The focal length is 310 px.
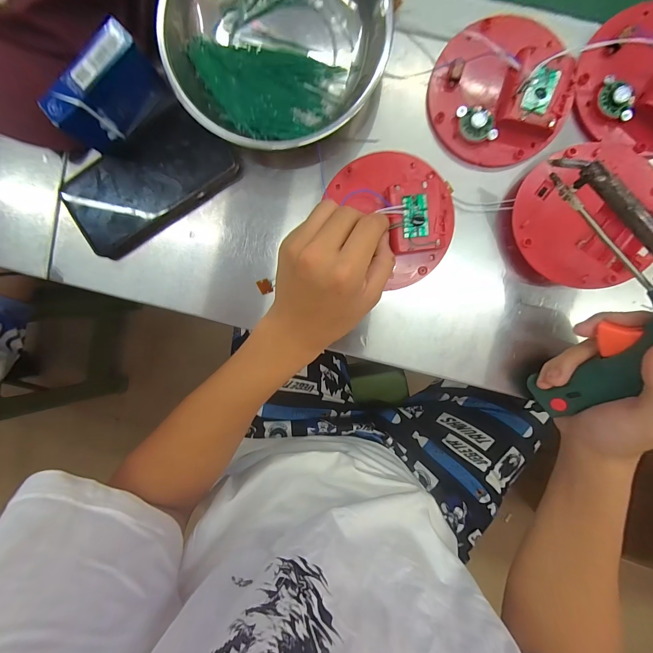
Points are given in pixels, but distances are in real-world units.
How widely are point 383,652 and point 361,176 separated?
0.355 meters

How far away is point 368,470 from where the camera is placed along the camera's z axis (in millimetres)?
358

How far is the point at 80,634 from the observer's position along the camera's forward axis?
0.170 m

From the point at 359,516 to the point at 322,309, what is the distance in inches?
7.96

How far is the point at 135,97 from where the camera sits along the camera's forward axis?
0.277 metres

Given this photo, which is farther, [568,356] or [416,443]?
[416,443]

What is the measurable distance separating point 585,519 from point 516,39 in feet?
1.401

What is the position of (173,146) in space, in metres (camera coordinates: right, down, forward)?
(-0.142, -0.167, 0.286)

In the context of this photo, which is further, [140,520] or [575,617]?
[575,617]

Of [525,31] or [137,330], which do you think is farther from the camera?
[137,330]

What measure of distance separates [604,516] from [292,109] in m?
0.452

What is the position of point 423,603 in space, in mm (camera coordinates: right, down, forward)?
(77, 220, 246)

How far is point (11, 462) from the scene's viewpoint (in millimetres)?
1064

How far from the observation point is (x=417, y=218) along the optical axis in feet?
0.886

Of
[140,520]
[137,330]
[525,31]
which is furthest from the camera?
[137,330]

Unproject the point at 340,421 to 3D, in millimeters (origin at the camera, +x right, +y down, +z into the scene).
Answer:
(22, 151, 486)

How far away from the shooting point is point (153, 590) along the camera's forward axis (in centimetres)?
21.1

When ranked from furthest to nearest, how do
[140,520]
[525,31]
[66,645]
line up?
[525,31] > [140,520] > [66,645]

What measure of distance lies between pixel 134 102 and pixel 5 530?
34.5 centimetres

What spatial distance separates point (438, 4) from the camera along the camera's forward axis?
279mm

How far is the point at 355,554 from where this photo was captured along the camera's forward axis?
0.831ft

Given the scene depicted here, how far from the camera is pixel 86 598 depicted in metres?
0.188

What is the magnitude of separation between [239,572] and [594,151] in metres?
0.447
